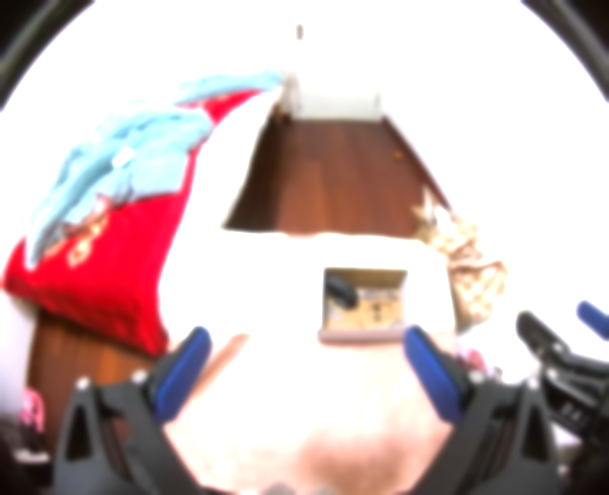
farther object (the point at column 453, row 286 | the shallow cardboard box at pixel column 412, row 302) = the point at column 453, row 286
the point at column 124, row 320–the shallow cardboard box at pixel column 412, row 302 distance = 0.68 metres
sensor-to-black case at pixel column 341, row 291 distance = 0.42 metres
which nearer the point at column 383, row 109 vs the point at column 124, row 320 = the point at column 124, row 320
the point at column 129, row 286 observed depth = 0.42 metres
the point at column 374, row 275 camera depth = 0.44 metres
